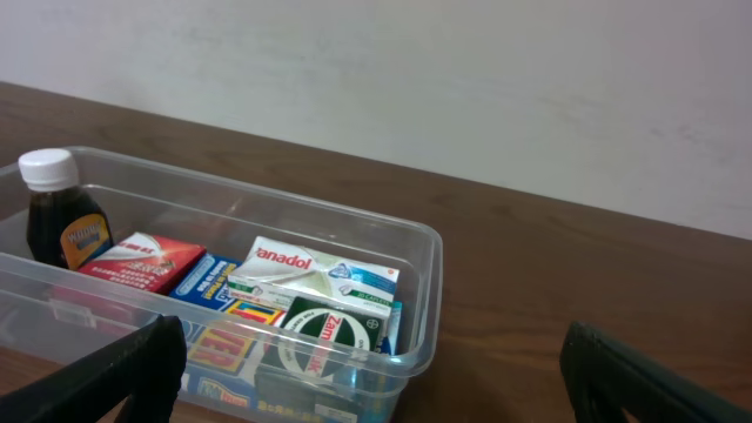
To centre the bottle at (68, 234) by trimming the frame, which side should I trim, left or right?
right
Gust hitting the container at (170, 201) on its outward-facing side: would it move left or right in the photo?
right
